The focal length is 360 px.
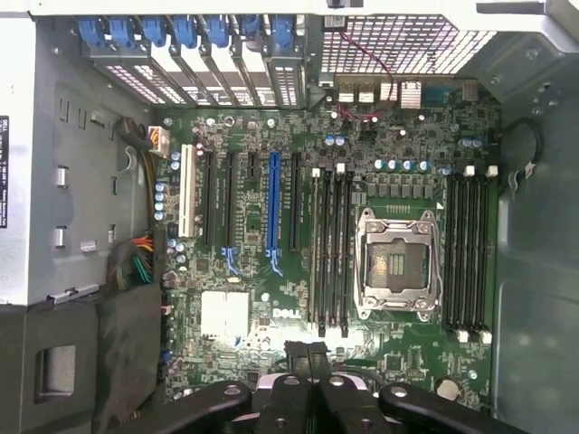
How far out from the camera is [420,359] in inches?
12.99

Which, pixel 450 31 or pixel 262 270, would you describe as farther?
pixel 262 270

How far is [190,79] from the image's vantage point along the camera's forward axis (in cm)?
27.4

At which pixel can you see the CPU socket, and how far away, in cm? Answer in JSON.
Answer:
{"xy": [396, 267], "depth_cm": 32.9}

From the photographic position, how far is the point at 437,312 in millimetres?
328

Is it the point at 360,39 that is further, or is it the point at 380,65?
the point at 380,65

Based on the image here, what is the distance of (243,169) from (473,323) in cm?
25.7

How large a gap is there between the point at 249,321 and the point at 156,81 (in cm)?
22.4

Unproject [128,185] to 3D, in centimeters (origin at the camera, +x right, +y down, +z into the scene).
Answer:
(-13.9, -3.1, 30.8)

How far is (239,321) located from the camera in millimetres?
333

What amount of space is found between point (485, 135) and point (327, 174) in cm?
15.1

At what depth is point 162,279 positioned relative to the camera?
1.097 feet

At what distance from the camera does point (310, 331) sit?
1.094 feet

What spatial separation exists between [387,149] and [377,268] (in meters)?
0.11

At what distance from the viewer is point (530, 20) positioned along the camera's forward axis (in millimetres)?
195

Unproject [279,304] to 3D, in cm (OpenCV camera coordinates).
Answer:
(-0.9, 7.9, 33.7)

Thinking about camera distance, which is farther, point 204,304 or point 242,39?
point 204,304

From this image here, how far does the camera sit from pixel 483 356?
32.7 centimetres
